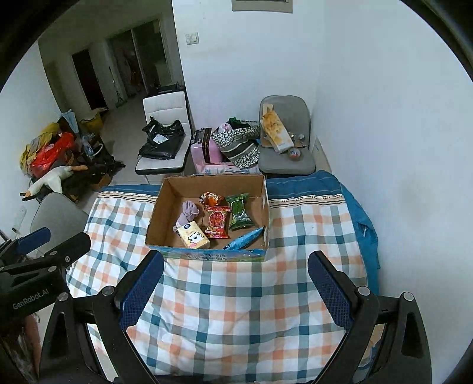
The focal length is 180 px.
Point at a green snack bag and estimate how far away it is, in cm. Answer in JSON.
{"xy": [240, 220], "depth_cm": 54.5}
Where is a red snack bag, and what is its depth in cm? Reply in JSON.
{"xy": [215, 229], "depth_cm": 54.7}
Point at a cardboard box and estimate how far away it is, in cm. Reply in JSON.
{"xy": [176, 191], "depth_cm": 63.6}
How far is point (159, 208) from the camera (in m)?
0.54
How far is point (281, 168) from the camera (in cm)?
116.0
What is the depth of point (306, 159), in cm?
118.6
